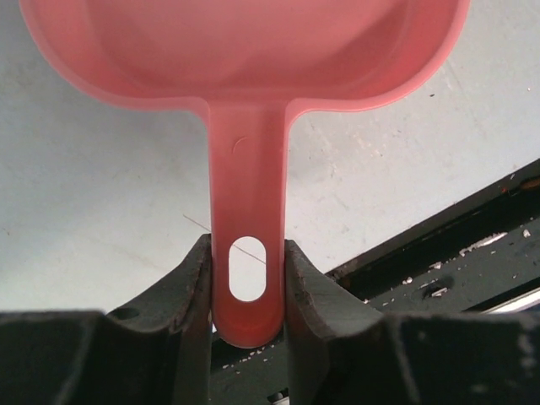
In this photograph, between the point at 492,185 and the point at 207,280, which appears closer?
the point at 207,280

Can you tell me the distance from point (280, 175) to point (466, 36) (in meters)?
0.10

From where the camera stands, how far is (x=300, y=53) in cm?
14.3

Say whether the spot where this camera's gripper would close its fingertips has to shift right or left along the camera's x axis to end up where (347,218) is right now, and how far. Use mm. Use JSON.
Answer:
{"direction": "right", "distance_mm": 47}

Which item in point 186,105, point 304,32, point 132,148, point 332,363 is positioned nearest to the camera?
point 332,363

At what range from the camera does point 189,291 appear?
0.299 feet

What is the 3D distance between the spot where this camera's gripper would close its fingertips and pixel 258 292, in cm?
6.8

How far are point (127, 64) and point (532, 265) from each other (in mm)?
227

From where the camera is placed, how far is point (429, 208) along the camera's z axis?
18.8 centimetres

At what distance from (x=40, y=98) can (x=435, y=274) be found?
218mm

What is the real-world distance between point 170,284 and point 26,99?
125 mm

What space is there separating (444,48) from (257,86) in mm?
66

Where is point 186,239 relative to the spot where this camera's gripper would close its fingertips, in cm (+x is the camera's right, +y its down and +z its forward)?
(-3.8, 0.1, 4.3)

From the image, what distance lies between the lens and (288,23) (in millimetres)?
140

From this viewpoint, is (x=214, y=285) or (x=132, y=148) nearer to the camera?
(x=214, y=285)

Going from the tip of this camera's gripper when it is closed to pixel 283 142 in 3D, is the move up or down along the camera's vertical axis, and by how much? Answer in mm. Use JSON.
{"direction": "up", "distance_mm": 38}

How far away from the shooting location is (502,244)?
0.642 ft

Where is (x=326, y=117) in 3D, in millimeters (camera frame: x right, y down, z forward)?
(26, -38, 166)

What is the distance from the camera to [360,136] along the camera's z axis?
0.558 ft

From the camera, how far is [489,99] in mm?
164

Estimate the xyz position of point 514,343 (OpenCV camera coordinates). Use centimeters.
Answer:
(2.3, 1.3, 3.5)

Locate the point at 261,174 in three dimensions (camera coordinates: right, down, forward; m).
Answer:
(-0.003, -0.010, 0.123)

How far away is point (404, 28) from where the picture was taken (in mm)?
137

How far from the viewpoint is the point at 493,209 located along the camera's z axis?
0.19m

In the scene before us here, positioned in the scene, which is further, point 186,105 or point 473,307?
point 473,307

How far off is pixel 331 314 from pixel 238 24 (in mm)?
114

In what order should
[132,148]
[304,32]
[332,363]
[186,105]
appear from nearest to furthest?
[332,363]
[186,105]
[304,32]
[132,148]
